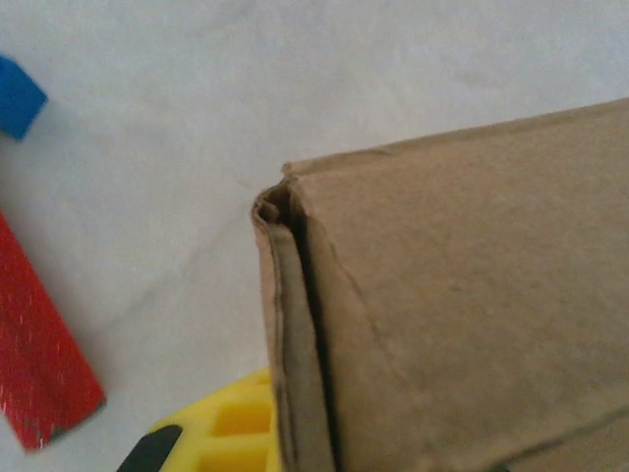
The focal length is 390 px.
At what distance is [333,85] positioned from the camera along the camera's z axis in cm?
26.7

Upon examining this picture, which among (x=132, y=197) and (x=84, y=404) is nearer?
(x=84, y=404)

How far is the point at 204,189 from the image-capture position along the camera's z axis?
239 mm

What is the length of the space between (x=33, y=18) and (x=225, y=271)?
0.627 ft

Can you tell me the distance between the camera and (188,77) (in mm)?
246

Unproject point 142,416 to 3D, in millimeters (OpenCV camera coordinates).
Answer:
(-94, 101, 215)

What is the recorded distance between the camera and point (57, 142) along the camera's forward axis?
0.735 ft

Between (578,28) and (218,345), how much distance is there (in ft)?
1.248

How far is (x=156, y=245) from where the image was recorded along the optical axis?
22.9cm

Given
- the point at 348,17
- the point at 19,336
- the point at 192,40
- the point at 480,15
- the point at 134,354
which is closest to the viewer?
the point at 19,336

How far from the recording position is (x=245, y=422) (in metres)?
0.072

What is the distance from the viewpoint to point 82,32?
235 millimetres

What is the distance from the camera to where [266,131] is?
25.2cm

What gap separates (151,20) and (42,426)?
0.237 meters

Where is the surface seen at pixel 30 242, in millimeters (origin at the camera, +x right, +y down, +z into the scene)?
(-156, 3, 214)

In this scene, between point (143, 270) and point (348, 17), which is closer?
point (143, 270)

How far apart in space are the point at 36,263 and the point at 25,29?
14.0 cm
